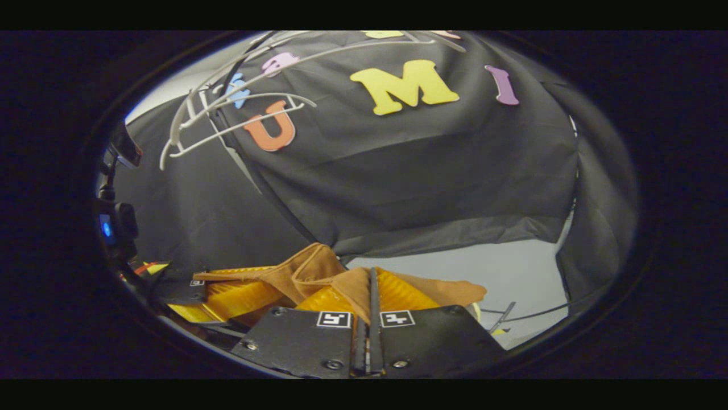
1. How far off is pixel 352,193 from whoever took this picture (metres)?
0.979m
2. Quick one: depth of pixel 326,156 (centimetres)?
82.5cm
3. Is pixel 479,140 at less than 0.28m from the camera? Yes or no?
no
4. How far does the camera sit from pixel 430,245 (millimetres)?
1021mm
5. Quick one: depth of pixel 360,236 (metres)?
1.156m
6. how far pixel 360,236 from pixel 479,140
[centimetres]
96.7cm
